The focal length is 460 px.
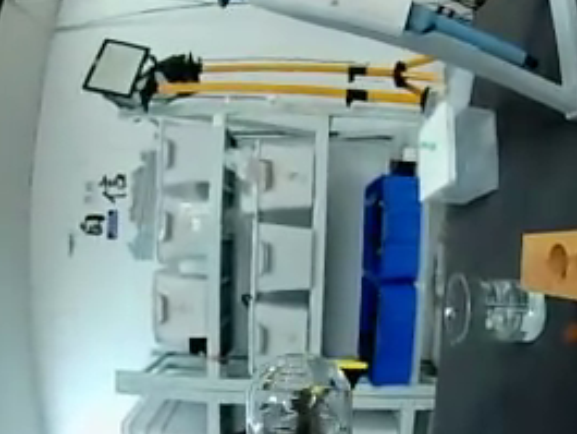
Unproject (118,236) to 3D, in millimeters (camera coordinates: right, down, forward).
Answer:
(-937, 80, 2431)

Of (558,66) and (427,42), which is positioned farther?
(558,66)

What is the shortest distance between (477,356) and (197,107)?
163.0cm

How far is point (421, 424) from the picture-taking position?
201.4 centimetres

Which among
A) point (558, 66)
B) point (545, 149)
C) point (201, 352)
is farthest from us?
point (201, 352)

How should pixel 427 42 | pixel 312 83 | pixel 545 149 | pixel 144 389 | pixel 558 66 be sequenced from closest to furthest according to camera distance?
pixel 427 42, pixel 558 66, pixel 545 149, pixel 144 389, pixel 312 83

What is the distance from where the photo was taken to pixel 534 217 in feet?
1.33

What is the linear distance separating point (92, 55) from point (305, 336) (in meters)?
2.10

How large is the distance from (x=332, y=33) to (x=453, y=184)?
2187 millimetres

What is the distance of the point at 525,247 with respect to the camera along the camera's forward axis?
25.7 centimetres

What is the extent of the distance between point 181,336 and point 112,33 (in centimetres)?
190.6

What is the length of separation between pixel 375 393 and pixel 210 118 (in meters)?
1.35

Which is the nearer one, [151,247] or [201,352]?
[201,352]

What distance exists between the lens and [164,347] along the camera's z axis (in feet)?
7.65

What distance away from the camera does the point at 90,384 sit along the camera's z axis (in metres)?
2.38

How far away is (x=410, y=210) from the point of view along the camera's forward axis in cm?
174.6

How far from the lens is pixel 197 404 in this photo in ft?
6.79

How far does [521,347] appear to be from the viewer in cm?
40.9

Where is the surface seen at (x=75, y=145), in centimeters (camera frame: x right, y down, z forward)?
(-124.1, -47.2, 249.2)

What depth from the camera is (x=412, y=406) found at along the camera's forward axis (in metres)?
1.76

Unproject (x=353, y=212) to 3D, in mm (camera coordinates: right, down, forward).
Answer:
(335, -27, 2370)

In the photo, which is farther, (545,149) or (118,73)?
(118,73)

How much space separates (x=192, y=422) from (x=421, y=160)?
1.78 meters
